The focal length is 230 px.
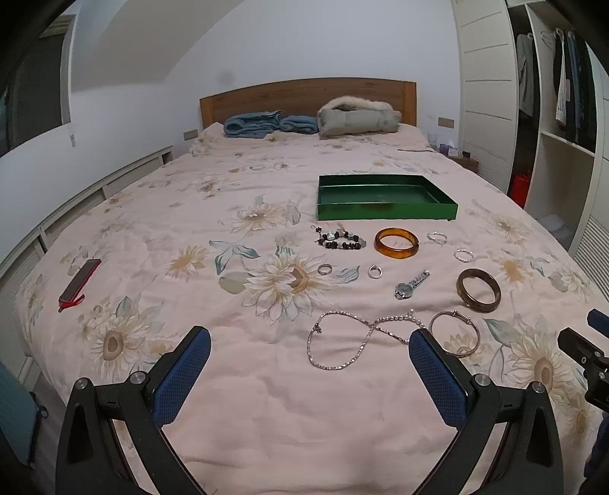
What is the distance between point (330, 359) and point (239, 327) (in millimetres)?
111

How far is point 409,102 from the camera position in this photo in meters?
1.49

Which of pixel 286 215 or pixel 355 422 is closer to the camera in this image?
pixel 355 422

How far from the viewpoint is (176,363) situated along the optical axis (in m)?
0.07

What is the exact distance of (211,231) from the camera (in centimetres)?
44.9

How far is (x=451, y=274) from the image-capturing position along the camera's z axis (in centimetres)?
30.2

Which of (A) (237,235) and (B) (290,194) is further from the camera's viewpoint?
(B) (290,194)

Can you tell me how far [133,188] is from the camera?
90.3cm

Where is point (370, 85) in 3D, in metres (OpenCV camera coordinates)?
(0.493, -1.397, 1.467)

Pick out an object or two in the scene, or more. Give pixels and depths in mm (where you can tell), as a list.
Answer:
- empty green tray [384, 211]: 436 mm
- red-trimmed flat case [79, 284]
- pink floral quilt [267, 400]: 190 mm
- watch [410, 285]: 294 mm
- amber bangle [397, 243]
- silver chain necklace [354, 340]

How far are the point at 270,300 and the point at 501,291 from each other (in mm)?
336

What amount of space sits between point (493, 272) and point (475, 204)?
290 mm

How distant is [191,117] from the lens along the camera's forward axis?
1727mm

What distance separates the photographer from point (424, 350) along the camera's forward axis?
0.09 m

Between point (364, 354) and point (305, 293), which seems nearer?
point (364, 354)

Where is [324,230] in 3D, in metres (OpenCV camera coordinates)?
(0.027, -0.051, 0.426)

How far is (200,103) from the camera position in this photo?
162.0 cm

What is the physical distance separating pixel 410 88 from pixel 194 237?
6.477ft
